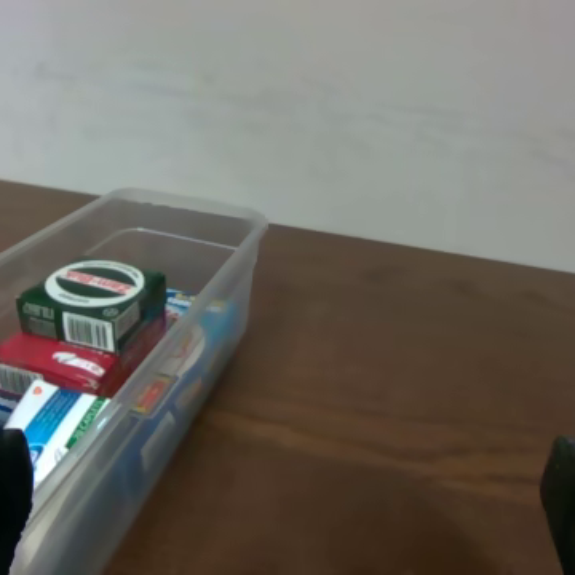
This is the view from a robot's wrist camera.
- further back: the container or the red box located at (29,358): container
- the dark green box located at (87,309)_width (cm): 7.0
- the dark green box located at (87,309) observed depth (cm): 27.4
